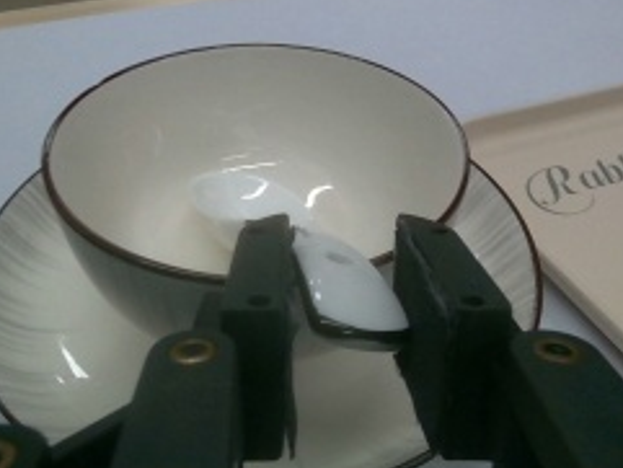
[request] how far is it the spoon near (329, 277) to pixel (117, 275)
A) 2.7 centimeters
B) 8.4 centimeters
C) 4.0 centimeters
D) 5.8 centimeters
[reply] D)
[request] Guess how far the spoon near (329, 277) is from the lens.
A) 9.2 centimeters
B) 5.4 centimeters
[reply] A)
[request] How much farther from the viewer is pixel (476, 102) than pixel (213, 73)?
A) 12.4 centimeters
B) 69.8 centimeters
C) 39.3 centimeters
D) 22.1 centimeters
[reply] A)
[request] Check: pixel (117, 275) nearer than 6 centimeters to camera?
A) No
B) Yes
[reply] A)
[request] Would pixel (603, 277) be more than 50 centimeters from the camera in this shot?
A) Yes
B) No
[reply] B)
